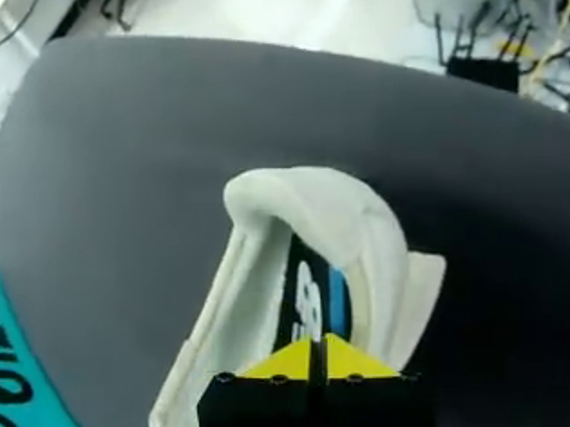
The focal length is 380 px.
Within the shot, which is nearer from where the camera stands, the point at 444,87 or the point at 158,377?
the point at 444,87

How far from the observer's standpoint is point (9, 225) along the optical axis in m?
0.46

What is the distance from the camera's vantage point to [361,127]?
9.68 inches

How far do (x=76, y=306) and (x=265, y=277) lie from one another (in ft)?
0.91

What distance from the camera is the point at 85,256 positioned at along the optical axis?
343mm

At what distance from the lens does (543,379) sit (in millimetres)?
156

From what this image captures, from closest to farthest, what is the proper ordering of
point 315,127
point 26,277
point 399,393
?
point 399,393
point 315,127
point 26,277

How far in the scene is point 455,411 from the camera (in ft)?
0.57

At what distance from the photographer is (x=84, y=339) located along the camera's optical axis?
0.32 m

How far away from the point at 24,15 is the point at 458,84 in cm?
287.6

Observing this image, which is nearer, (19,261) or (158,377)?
(158,377)

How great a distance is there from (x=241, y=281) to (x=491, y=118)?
0.580 ft

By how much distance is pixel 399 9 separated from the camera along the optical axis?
114.0 cm

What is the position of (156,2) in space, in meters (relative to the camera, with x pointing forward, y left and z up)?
(1.873, 0.769, 1.191)

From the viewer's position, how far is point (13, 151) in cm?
52.0

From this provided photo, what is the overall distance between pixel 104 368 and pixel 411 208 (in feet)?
0.95

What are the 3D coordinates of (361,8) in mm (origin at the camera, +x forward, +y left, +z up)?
(1219, -262, 742)

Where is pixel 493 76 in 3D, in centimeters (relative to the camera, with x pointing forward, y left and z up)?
(82.0, -52.2, 34.5)

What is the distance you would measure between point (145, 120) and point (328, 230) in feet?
0.95

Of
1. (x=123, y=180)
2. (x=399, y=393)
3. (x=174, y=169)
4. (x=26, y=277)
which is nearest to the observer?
(x=399, y=393)

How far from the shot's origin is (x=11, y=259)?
429mm

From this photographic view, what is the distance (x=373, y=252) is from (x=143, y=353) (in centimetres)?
22.9

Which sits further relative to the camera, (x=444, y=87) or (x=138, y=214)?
(x=138, y=214)
